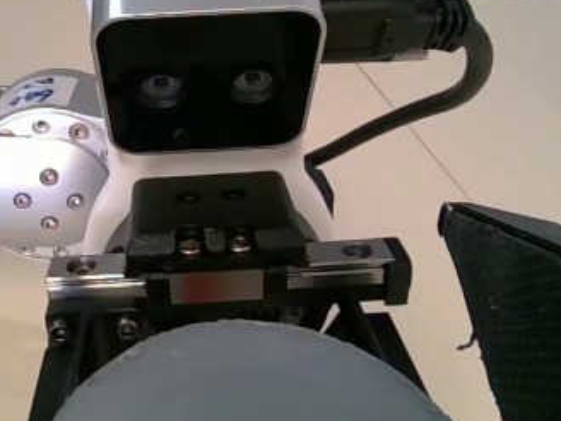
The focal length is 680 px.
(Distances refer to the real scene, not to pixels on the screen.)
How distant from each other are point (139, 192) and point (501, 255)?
7.7cm

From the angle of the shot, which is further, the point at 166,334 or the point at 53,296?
the point at 53,296

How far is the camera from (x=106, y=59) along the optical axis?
0.118 metres

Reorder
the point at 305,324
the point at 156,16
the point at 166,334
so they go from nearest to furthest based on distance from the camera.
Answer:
the point at 166,334 < the point at 156,16 < the point at 305,324

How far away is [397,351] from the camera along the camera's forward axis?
0.130 meters

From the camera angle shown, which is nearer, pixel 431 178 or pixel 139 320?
pixel 139 320

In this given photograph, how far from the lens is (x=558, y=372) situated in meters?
0.082

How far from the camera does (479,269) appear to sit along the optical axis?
0.100 metres

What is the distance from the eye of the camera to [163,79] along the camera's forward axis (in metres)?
0.124

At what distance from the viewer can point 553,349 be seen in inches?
3.25

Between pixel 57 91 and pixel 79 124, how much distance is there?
1.7 cm

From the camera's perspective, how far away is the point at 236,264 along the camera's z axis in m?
0.128

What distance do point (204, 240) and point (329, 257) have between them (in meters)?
0.024

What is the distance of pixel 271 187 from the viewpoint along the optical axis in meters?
0.147

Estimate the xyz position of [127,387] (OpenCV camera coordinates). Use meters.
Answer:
(-0.017, 0.020, 0.077)

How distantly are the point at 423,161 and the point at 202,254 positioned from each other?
381 millimetres

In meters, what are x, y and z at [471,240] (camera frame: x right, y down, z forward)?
(0.027, 0.004, 0.102)

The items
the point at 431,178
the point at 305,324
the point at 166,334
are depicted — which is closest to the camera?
the point at 166,334

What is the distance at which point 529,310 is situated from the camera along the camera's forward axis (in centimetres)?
8.8

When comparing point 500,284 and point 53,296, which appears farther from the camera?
point 53,296

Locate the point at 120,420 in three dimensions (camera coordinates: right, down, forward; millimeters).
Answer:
(-17, 23, 74)

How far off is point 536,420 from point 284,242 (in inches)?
2.21
